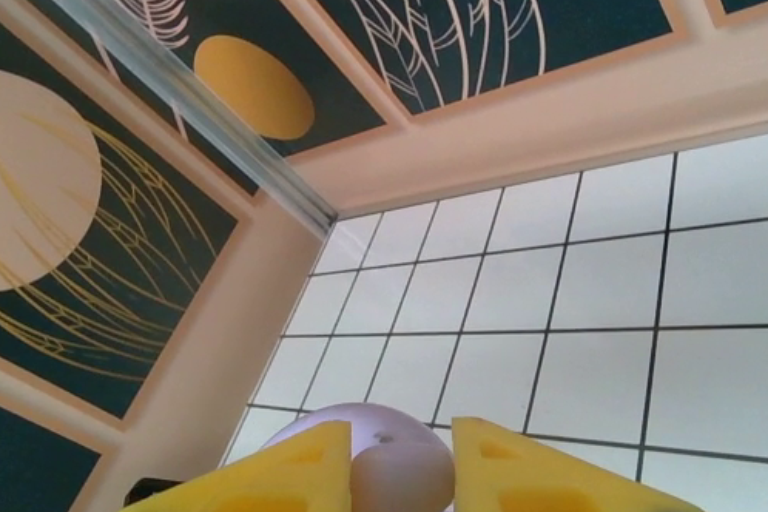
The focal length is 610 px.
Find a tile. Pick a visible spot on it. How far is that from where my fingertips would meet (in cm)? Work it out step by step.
Where the fingertips would meet: at (403, 454), depth ≈ 9.3 cm
Tile: at (724, 381), depth ≈ 44.0 cm
Ahead = object depth - fingertip depth = 44.0 - 9.3 = 34.7 cm
Right of the fingertips ≈ 24.2 cm
Down from the fingertips ≈ 7.6 cm
Straight-line distance = √(ahead² + right² + down²) = √(34.7² + 24.2² + 7.6²) = 43.0 cm
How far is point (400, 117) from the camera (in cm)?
75.7
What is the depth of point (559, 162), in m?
0.697
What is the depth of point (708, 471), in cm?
41.1
